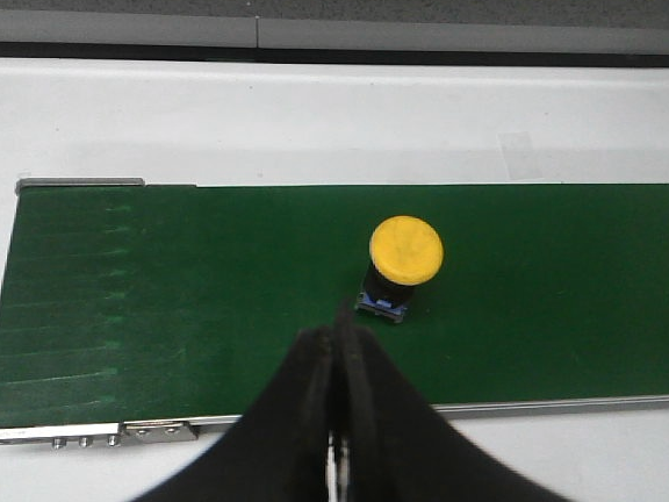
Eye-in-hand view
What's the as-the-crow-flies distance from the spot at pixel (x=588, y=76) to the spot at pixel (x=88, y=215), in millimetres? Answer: 460 millimetres.
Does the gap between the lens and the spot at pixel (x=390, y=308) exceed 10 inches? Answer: Yes.
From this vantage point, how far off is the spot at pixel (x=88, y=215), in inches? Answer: 14.2 inches.
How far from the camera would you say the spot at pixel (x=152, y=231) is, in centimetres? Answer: 36.1 centimetres.
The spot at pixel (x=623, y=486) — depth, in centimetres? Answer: 39.3 centimetres.
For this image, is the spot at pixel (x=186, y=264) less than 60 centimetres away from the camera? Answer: Yes.
